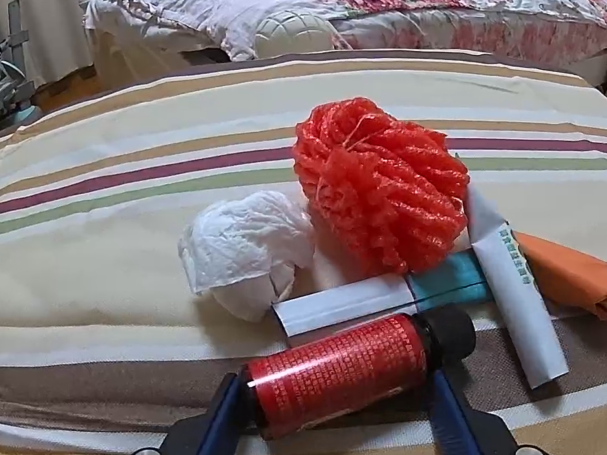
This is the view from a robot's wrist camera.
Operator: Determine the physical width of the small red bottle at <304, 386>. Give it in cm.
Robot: 2.2 centimeters
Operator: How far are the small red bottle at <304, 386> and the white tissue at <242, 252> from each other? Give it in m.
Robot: 0.045 meters
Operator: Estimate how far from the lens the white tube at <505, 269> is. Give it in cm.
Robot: 13.3 centimeters
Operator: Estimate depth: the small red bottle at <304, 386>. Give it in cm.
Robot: 10.5 centimeters
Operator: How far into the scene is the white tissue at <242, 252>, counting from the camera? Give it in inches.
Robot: 4.7 inches
